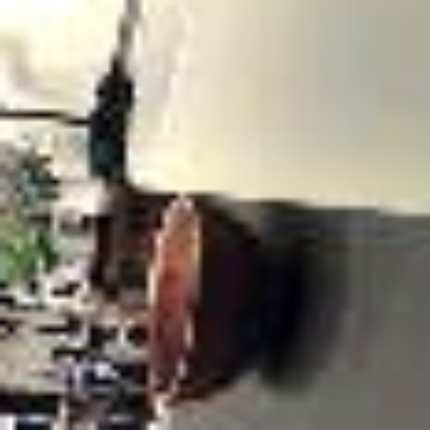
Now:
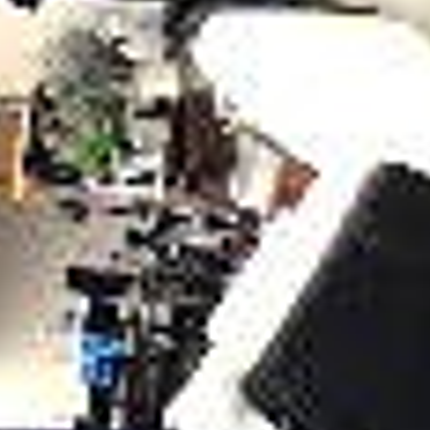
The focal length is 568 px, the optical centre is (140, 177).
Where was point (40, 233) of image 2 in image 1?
out of view
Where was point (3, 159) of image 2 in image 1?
out of view
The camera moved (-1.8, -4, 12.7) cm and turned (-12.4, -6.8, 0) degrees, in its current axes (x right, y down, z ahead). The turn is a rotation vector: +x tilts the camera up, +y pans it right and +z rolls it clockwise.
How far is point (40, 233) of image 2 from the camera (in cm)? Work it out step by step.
Match in image 1: out of view, so can't triangulate
Estimated depth ≈ 619.2 cm
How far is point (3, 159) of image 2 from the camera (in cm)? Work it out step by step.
Match in image 1: out of view, so can't triangulate
Estimated depth ≈ 248.6 cm
